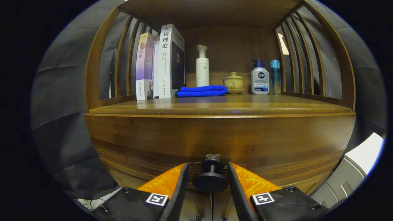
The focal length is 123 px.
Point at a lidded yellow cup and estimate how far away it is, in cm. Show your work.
Pixel: (233, 82)
Opposite edges: (223, 83), (243, 83)
Apparent size = 243 − 223 = 20 px
Physical size ≈ 6.5 cm
Distance = focal length × physical size / apparent size = 123 × 6.5 / 20 = 40.0 cm
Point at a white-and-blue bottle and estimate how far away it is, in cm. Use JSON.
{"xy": [259, 78], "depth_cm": 36.2}
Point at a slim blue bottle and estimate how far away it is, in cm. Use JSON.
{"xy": [275, 76], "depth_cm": 35.7}
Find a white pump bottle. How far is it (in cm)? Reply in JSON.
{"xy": [202, 68], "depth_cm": 36.3}
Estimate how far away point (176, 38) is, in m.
0.306
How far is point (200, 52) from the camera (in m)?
0.360
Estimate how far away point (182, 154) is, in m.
0.144
